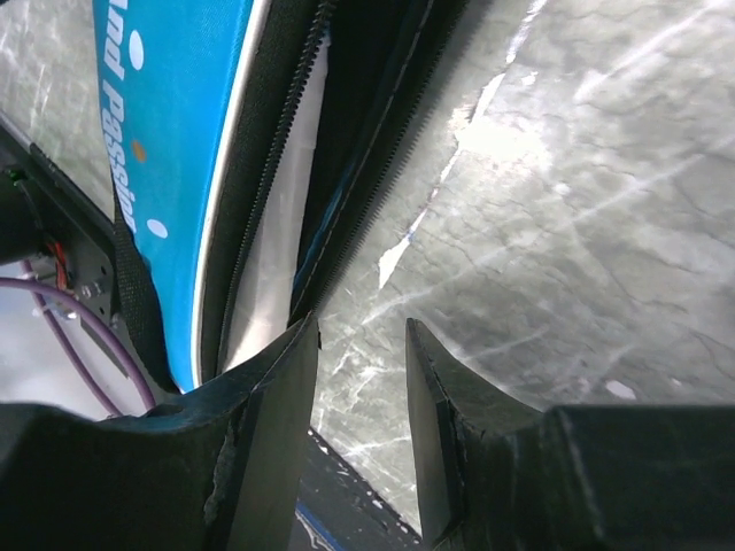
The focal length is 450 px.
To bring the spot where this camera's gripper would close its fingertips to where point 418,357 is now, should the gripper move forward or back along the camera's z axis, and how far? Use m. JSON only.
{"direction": "back", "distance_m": 0.041}

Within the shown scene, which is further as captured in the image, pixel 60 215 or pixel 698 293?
pixel 60 215

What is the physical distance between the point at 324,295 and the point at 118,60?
0.383ft

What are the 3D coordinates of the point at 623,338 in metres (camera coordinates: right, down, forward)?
(0.073, 0.019, 0.133)

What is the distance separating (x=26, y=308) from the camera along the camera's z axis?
43.4 cm

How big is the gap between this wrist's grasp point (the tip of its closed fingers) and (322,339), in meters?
0.065

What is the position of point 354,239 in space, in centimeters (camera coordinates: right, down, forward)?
(-0.9, -1.3, 17.9)

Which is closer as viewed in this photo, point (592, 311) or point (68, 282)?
point (592, 311)

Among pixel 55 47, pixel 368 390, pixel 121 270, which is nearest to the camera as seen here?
pixel 368 390

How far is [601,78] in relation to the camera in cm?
11.4

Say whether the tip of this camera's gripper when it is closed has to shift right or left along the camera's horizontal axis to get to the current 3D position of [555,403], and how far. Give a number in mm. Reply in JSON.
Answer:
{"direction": "right", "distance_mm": 66}

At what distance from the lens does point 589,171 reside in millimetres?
123

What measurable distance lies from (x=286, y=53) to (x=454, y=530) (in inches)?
4.04

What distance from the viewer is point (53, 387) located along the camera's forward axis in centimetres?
47.7

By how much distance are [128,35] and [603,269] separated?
0.169 m

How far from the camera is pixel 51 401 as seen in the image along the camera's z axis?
49.9 centimetres

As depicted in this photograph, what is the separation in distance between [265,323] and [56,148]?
230 mm

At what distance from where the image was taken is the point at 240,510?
7.0cm

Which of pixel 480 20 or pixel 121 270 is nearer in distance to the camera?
pixel 480 20

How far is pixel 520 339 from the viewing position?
152 millimetres

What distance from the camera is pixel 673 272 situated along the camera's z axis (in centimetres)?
12.0

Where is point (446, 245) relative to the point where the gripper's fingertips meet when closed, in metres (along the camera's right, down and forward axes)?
(0.030, -0.028, 0.007)

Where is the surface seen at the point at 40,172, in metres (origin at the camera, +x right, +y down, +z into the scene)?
(-0.234, -0.070, 0.312)

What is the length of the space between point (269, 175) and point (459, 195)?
61 mm

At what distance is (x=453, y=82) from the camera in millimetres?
136

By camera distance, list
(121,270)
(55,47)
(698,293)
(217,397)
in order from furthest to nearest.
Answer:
(55,47)
(121,270)
(698,293)
(217,397)

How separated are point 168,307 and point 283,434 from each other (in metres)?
0.142
